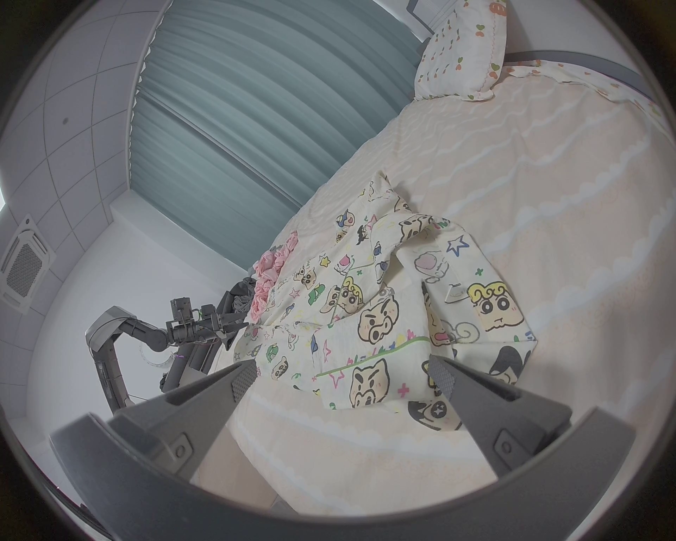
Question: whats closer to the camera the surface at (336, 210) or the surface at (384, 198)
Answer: The surface at (384, 198).

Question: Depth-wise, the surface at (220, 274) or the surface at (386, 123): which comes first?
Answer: The surface at (386, 123).

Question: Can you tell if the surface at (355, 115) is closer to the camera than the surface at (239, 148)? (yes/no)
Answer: Yes.

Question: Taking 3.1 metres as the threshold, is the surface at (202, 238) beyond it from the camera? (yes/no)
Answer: No.

